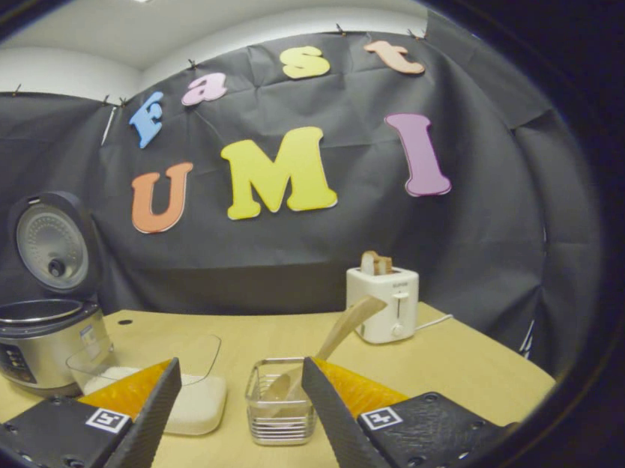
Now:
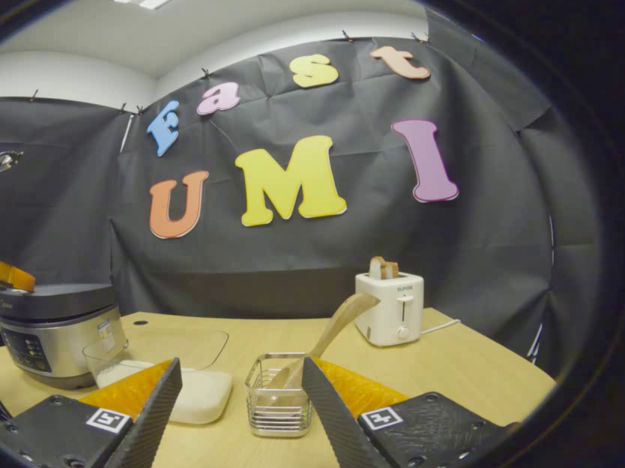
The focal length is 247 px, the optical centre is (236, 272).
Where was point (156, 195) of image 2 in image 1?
[138, 188]
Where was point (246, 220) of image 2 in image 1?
[232, 213]
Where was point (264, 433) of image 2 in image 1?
[265, 442]
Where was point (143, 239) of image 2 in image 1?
[126, 234]
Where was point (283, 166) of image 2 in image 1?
[271, 158]
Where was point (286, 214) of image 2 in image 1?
[274, 207]
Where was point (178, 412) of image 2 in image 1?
[174, 423]
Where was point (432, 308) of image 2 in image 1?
[424, 303]
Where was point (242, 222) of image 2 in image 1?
[228, 216]
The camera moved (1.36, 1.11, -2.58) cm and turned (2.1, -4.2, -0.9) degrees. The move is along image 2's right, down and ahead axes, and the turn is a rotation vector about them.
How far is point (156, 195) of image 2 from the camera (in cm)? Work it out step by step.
In image 1: (138, 188)
Lens distortion: too large to triangulate
Estimated depth ~ 105.3 cm
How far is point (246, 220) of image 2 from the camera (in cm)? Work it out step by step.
In image 1: (232, 213)
Lens distortion: too large to triangulate
Estimated depth ~ 80.5 cm
